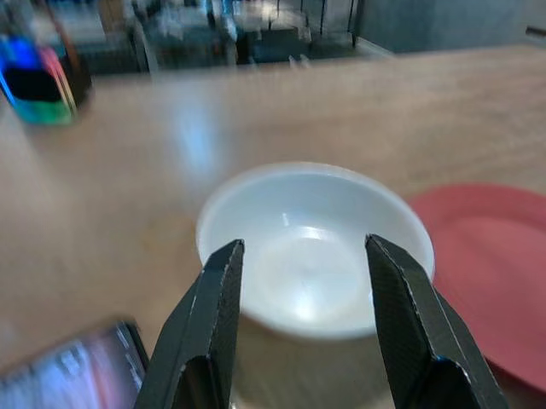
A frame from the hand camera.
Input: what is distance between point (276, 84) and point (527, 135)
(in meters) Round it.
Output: ~0.36 m
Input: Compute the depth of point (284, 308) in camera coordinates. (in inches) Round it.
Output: 9 in or so.
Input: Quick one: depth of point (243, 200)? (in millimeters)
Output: 265 mm.
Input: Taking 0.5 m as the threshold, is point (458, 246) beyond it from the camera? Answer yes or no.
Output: no
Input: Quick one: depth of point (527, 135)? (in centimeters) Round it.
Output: About 45 cm from the camera.
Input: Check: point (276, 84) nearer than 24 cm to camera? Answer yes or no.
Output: no
